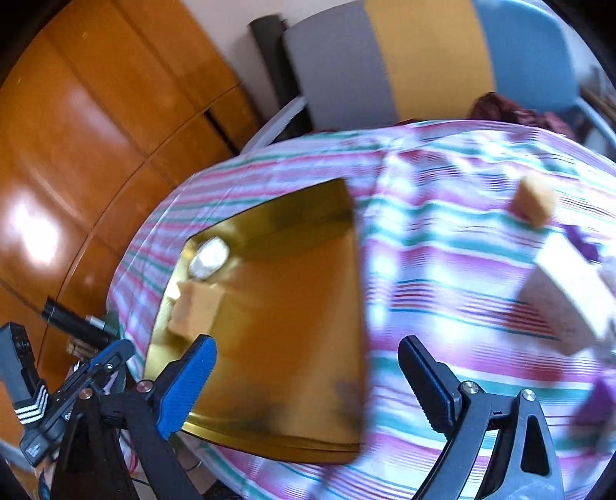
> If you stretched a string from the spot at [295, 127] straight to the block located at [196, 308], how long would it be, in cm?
approx. 89.0cm
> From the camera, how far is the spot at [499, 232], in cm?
approx. 18.7cm
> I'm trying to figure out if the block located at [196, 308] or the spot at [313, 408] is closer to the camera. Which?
the spot at [313, 408]
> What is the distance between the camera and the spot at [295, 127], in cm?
approx. 87.0cm
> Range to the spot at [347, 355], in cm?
approx. 19.8cm
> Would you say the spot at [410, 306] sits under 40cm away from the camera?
yes
